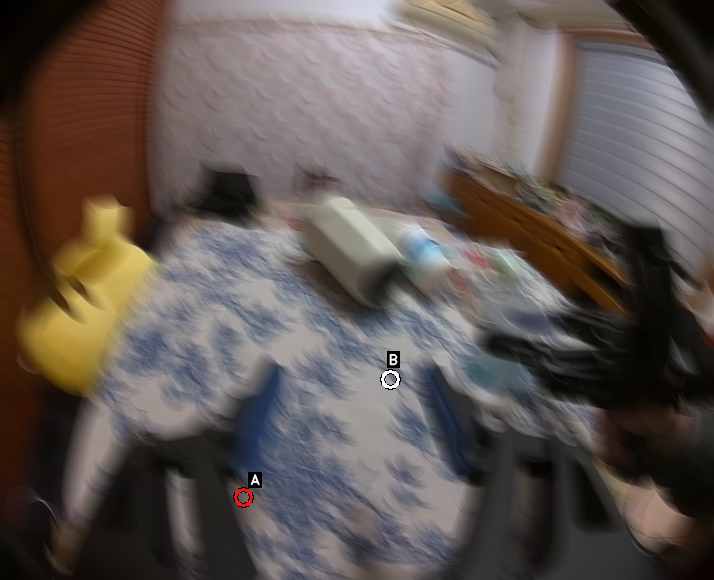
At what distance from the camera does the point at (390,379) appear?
8.8 inches from the camera.
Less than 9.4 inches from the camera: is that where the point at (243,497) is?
yes
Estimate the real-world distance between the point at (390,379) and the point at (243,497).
approx 5.9 inches
